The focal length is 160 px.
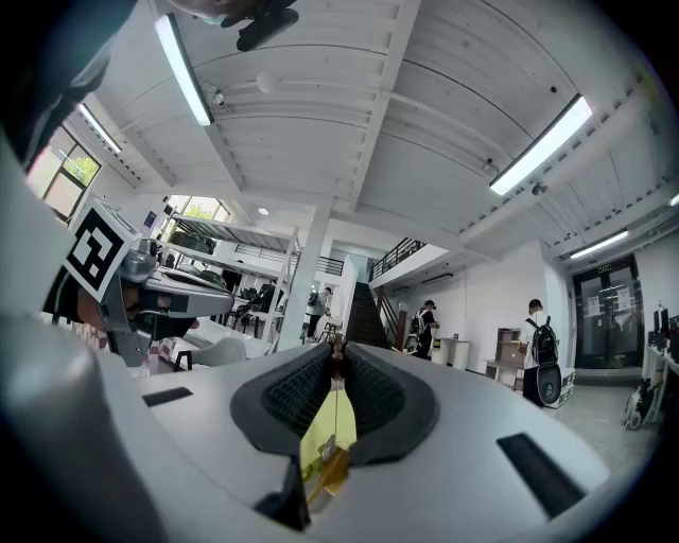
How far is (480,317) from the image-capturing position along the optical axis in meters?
2.85

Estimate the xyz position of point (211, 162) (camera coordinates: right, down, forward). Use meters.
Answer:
(-2.077, -1.721, 1.890)

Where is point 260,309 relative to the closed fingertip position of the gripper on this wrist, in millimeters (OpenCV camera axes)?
(-748, 324, 1296)

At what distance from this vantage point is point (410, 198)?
210.7 centimetres

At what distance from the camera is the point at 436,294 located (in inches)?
181.06

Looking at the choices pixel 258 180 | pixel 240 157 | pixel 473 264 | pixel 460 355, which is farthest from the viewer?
pixel 473 264

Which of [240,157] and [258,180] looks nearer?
[240,157]

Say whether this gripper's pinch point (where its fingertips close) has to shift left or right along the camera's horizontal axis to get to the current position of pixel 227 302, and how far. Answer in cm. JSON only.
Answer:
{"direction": "left", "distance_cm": 13.3}

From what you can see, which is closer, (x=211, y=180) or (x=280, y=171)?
(x=280, y=171)

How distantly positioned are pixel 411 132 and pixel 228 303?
190.6 cm

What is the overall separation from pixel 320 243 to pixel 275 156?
4.423 feet

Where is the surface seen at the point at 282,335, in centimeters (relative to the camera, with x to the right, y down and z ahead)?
(-69.9, 80.6, 180.6)

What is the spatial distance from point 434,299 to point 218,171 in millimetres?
6251

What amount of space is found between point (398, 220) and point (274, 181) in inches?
82.55

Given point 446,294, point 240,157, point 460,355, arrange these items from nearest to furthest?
1. point 240,157
2. point 460,355
3. point 446,294

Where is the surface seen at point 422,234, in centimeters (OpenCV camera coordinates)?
(137.8, -57.7, 249.2)

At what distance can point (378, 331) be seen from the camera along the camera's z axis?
15.458 ft

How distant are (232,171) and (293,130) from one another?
4.196ft

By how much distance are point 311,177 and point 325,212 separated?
21.64 inches

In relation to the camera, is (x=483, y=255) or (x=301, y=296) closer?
(x=301, y=296)

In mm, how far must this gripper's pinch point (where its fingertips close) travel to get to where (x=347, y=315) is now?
3894

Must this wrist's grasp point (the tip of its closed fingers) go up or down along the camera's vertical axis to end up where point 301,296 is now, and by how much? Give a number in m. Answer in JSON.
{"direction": "down", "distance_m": 0.286}

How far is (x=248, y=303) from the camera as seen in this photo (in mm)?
1448

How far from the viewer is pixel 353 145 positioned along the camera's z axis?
151.2 centimetres

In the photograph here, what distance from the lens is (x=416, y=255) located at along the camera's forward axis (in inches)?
155.63

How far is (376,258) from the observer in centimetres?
787.8

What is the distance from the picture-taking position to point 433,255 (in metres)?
3.20
